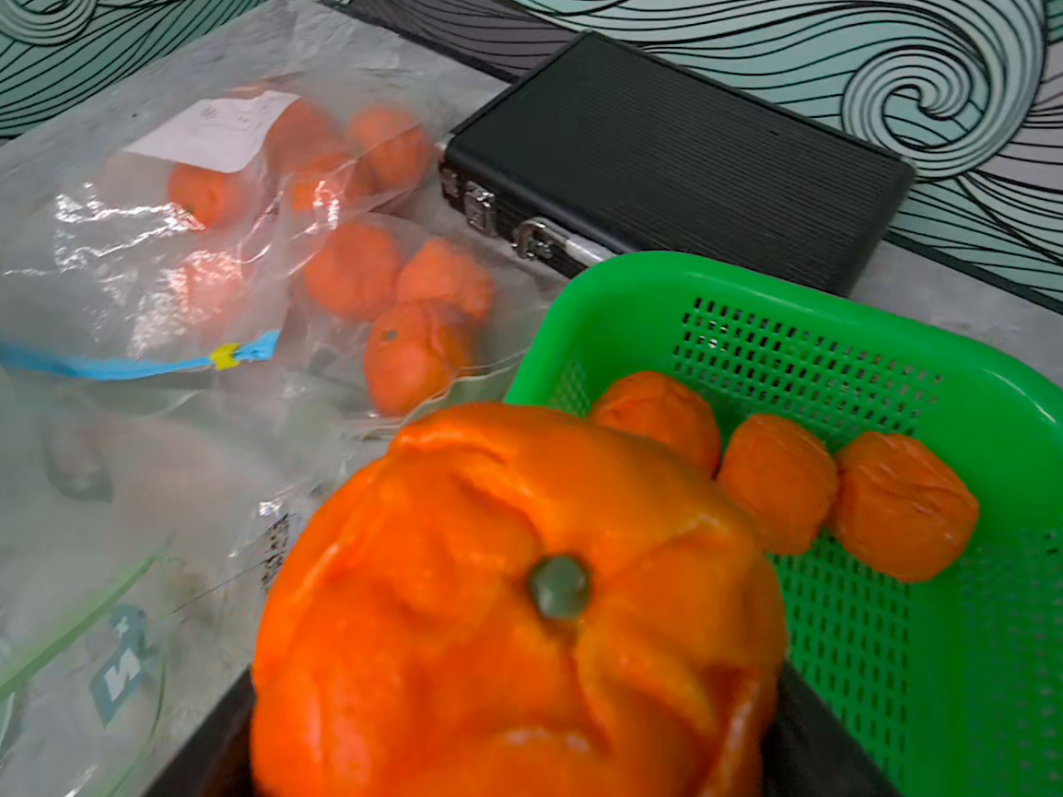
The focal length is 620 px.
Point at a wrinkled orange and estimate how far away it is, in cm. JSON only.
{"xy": [514, 652], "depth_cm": 6.5}
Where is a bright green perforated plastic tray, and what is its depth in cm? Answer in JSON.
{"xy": [1040, 624], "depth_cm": 26.7}
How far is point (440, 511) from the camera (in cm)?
7.6
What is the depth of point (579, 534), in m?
0.074
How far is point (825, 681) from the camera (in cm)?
30.8
